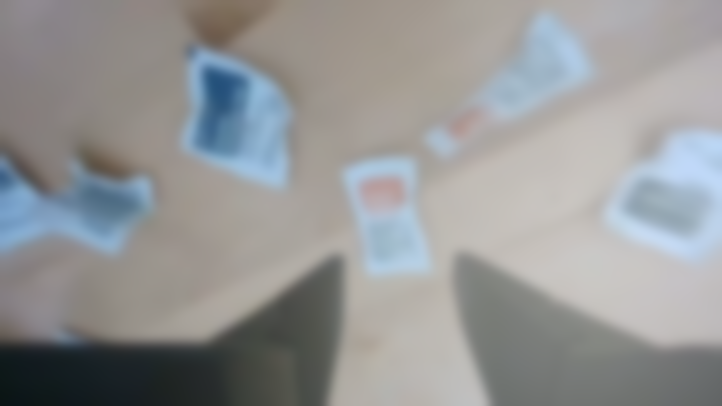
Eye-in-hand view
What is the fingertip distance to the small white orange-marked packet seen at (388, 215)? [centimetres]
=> It's 6.3 cm.
